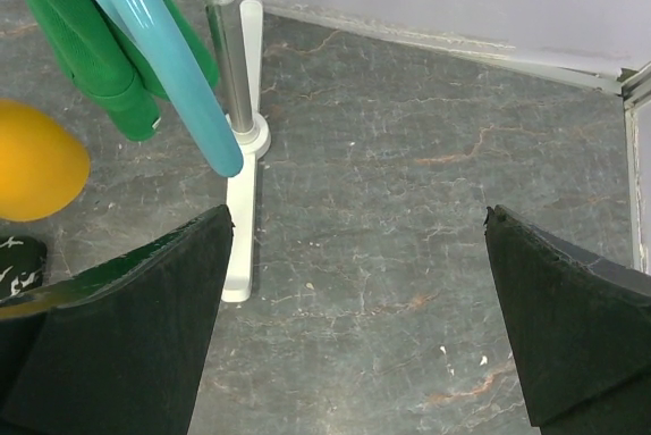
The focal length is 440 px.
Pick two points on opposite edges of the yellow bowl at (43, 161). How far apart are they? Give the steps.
True size ≈ 8.2 cm
Opposite edges: (44, 115), (44, 216)
Apparent size = 216 - 115 = 101 px
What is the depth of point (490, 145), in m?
0.575
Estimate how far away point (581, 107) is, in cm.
61.6
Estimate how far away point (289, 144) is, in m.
0.535
